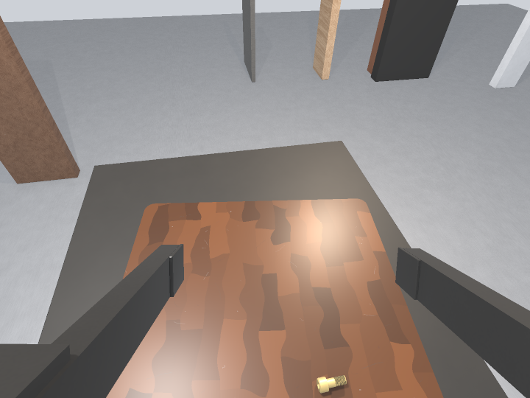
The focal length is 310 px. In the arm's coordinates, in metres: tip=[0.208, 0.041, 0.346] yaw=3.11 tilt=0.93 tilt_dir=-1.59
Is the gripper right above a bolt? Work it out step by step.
Bolt: pixel (330, 382)
Spot straight below the gripper: below the image
Offset right in the image ≈ 0.067 m
Offset up in the image ≈ 0.024 m
Image right, in the arm's axes = (cos(yaw), sin(yaw)) = (cos(3.11), sin(3.11)) = (-1.000, 0.032)
Image up, in the arm's axes = (-sin(yaw), cos(yaw)) = (-0.032, -1.000)
Move = offset right × image right + offset up × image up = 0.067 × (-1.000, 0.032) + 0.024 × (-0.032, -1.000) = (-0.068, -0.022) m
Goal = tip + move = (0.208, 0.041) + (-0.068, -0.022) = (0.140, 0.019) m
Length of the move = √((-0.068)² + (-0.022)²) = 0.071 m
Lined up (within 0.02 m)? 0.071 ≥ 0.02, so no
